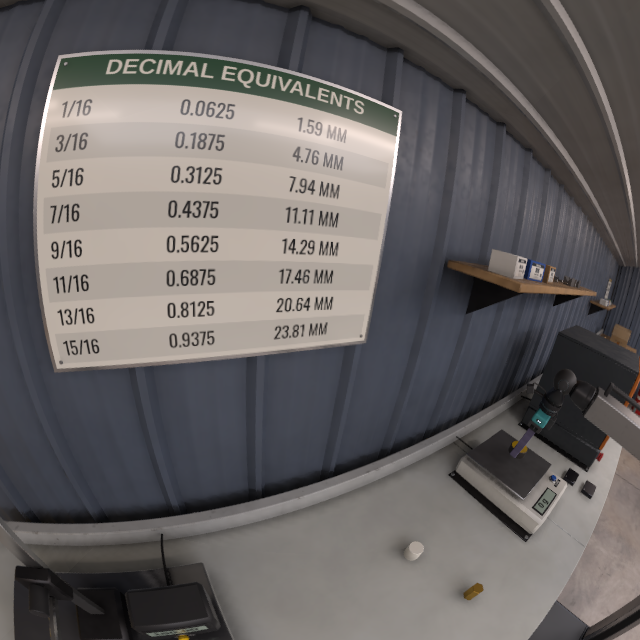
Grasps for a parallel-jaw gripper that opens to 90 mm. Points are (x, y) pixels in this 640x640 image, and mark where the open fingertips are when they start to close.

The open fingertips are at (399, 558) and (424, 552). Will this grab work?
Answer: Yes

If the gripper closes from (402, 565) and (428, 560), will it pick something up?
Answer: No

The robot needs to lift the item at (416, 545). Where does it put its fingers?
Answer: [[402, 547], [421, 559]]

